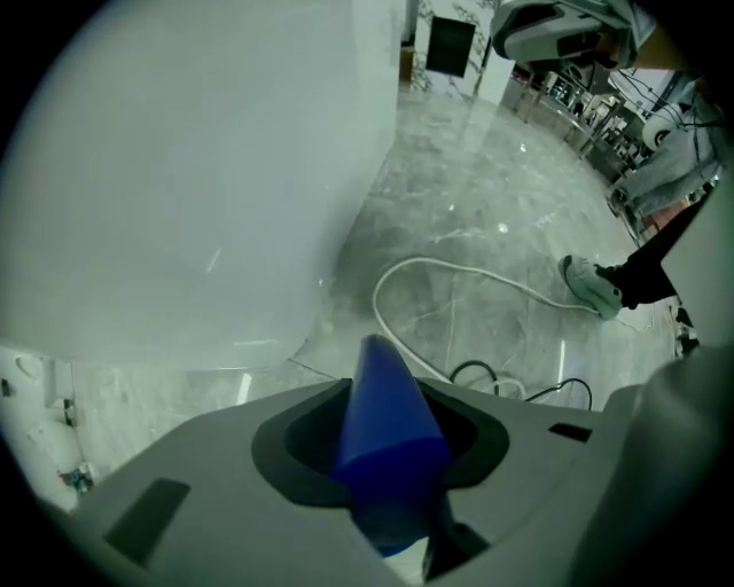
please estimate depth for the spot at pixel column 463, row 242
359mm
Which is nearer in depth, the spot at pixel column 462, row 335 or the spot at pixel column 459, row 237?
the spot at pixel column 462, row 335
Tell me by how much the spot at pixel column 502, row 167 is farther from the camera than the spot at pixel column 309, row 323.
172mm
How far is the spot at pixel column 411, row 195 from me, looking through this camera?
408mm
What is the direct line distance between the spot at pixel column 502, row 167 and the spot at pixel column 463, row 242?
469mm
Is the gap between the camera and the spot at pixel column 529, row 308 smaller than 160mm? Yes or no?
no
